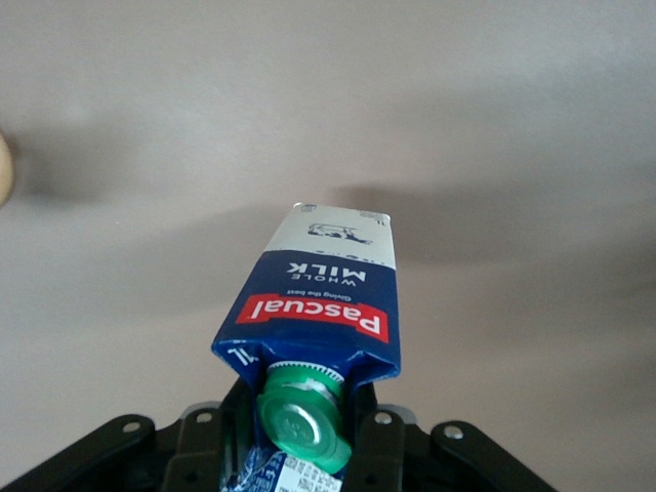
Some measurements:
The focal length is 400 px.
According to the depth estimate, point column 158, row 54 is 0.362 meters from the camera.
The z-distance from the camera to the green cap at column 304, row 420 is 0.129 meters.
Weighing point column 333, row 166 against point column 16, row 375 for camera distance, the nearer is point column 333, row 166.
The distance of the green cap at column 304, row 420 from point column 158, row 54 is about 0.364 meters.
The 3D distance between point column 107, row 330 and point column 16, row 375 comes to 0.138 meters.
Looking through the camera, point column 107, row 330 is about 0.454 meters away.
